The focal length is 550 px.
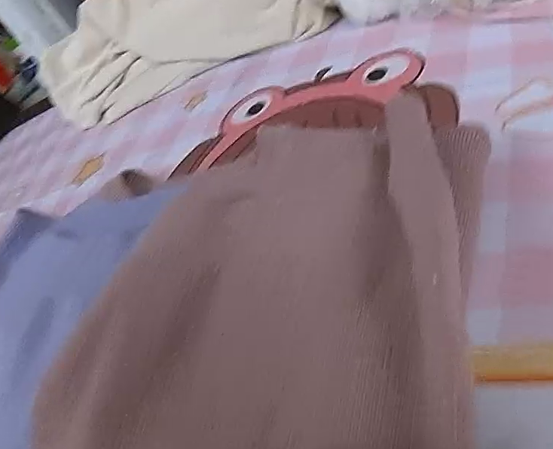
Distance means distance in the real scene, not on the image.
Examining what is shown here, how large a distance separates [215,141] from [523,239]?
9.03 inches

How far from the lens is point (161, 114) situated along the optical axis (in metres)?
0.46

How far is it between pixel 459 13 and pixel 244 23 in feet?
0.58

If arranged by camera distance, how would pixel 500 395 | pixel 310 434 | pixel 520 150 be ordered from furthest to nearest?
1. pixel 520 150
2. pixel 500 395
3. pixel 310 434

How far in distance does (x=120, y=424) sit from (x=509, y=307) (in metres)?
0.14

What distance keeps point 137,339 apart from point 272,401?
6.4cm

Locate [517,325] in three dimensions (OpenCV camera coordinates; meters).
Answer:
(0.084, 0.034, 0.182)

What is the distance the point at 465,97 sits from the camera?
0.923ft

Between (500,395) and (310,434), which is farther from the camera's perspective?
(500,395)

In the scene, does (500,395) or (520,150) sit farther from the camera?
(520,150)

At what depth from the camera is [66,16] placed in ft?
2.06

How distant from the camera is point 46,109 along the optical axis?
0.71m

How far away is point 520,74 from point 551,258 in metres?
0.13

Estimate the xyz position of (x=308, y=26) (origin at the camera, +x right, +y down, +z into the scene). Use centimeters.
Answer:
(1.9, -15.3, 41.4)

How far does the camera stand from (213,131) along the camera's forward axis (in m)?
0.39

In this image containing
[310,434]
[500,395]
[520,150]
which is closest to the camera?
[310,434]

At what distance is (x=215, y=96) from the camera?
0.43 m

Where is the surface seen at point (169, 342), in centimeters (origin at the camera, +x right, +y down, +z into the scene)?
(-3.7, 3.9, 18.8)

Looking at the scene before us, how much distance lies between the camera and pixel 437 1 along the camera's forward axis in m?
0.34

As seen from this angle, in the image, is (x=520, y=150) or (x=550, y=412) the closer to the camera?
(x=550, y=412)

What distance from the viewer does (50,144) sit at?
58.1 centimetres

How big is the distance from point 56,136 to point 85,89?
0.236ft

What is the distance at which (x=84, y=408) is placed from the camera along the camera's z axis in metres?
0.18
